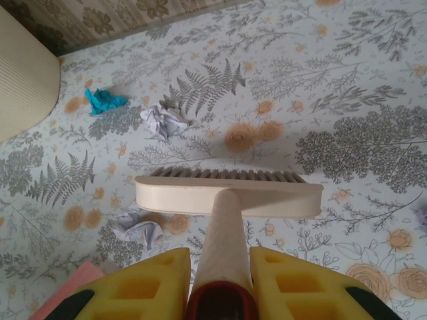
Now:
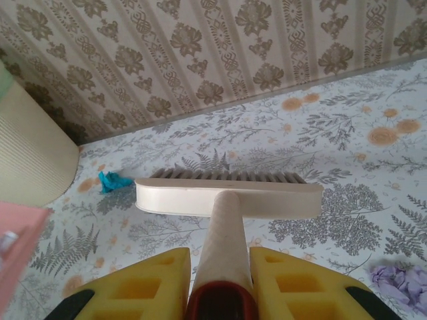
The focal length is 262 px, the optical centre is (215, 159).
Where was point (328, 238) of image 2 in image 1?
[369, 172]
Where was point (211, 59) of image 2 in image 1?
out of view
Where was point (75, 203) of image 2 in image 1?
[63, 127]
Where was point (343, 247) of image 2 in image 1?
[388, 182]
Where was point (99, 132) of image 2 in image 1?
[81, 39]
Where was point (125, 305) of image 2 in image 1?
on the gripper
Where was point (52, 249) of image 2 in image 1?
[45, 178]
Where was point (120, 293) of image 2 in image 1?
on the gripper
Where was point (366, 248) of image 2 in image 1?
[417, 185]
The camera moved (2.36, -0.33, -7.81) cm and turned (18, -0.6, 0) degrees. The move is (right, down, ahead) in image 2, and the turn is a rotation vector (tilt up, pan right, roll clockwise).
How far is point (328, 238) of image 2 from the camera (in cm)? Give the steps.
Match in image 1: (369, 172)
Lens distortion: small
Without the rotation = (369, 172) rotated by (-18, 0.6, 0) degrees = (384, 259)
Parallax in x = 384 − 328 = 56 px
Pixels from centre = 384 − 215 = 169 px
Depth = (focal length × move right − pixels from centre × move ahead) / parallax = (262 × 2.36 − 169 × (-7.81)) / 56 = (618.32 − (-1319.89)) / 56 = 1938.21 / 56 = 34.6 cm
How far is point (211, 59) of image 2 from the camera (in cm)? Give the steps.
Match in image 1: out of view, so can't triangulate
Estimated depth ≈ 56.2 cm
